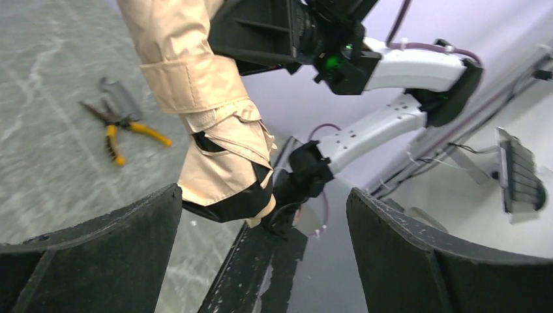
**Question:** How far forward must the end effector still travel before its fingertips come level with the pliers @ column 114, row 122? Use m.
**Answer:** 0.270 m

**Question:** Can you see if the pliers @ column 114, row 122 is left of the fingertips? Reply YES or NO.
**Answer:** YES

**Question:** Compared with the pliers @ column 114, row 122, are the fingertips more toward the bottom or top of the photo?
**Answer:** bottom

